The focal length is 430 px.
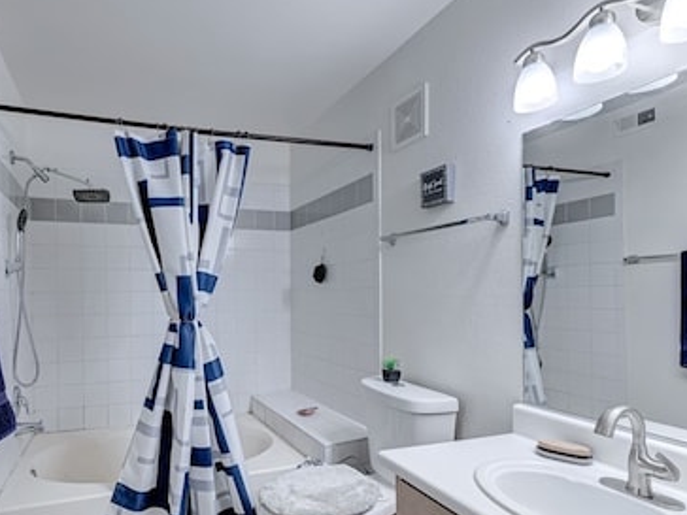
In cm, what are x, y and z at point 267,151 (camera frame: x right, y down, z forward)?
(-61, -77, 325)

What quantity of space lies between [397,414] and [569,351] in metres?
0.63

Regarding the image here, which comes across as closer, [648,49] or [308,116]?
[648,49]

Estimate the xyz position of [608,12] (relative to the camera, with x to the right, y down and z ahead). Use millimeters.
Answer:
(651, -630, 1401)

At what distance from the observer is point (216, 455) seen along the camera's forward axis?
185 centimetres

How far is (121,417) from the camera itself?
2.56 meters

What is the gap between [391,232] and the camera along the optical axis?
7.24 ft

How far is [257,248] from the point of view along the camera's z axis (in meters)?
3.17

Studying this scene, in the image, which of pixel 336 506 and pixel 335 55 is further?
pixel 335 55

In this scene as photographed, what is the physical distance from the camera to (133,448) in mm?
1720

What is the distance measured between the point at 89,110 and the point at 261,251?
57.5 inches

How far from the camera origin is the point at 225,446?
72.5 inches

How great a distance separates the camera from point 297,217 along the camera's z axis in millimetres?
3234

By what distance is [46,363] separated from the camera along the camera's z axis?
2.35 m

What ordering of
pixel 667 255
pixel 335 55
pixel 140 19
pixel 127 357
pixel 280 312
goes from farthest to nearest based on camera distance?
1. pixel 280 312
2. pixel 127 357
3. pixel 335 55
4. pixel 140 19
5. pixel 667 255

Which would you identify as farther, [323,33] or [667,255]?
[323,33]

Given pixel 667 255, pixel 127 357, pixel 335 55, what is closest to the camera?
pixel 667 255

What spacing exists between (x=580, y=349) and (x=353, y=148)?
141 cm

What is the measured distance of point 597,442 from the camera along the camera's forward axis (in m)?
1.35

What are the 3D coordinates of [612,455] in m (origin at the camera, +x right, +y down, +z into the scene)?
(0.68, 0.54, 1.31)

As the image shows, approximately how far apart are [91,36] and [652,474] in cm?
241

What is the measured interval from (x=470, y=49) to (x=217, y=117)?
5.20ft

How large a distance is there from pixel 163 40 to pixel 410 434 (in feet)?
6.46
